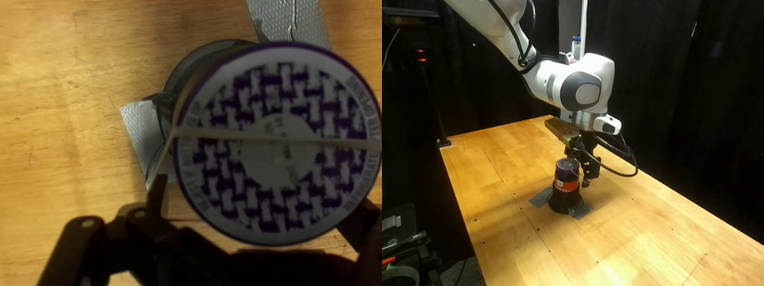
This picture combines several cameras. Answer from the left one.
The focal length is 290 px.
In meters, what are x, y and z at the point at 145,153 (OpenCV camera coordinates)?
(-0.036, 0.009, 0.232)

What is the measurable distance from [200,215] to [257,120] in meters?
0.037

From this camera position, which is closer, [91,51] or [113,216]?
[91,51]

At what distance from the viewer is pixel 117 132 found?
230 mm

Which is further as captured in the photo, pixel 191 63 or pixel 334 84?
pixel 191 63

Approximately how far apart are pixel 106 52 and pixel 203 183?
6.35 inches

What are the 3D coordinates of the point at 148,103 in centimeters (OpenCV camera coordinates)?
(-3.3, -3.0, 22.4)

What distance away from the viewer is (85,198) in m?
0.240

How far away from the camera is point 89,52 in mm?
219

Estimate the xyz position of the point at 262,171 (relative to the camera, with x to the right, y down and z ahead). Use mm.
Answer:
(23, 9, 96)

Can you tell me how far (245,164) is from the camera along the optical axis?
0.313 ft

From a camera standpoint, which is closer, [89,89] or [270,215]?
[270,215]

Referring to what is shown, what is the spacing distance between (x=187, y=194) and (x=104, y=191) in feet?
0.522

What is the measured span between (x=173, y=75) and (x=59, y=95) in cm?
9.0

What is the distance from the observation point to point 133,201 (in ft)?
0.787

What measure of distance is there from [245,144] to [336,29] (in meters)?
0.169

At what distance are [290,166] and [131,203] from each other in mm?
172

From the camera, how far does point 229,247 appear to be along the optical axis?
24.4cm

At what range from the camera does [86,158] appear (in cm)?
23.4

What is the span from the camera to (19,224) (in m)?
0.245

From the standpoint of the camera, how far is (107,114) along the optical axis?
227mm
